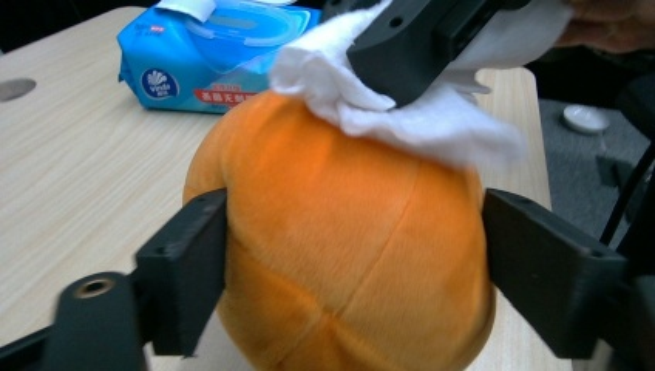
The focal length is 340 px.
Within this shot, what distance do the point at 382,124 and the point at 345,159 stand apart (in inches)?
0.52

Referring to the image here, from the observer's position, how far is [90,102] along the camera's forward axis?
0.327 meters

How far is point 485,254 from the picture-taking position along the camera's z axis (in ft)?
0.284

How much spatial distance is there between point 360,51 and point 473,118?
33 millimetres

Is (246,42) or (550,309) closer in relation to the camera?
(550,309)

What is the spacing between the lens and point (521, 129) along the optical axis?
0.980 ft

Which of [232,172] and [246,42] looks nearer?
[232,172]

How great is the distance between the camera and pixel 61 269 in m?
0.200

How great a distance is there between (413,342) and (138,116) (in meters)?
0.318

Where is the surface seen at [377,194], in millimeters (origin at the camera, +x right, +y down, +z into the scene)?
(11, 2, 72)

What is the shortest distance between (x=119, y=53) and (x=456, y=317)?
47.0 centimetres

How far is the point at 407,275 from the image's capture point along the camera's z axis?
8.1 cm

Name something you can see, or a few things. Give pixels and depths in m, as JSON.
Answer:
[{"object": "wipe", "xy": [417, 116], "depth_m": 0.081}, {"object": "pack", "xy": [217, 53], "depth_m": 0.272}, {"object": "orange plush pumpkin", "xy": [340, 255], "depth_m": 0.070}]

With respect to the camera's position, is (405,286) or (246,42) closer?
(405,286)

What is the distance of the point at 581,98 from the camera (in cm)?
126.7

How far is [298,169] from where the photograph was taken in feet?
0.285

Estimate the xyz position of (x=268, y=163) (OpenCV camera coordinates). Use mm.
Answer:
(-14, -5, 79)

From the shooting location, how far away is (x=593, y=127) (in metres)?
1.269
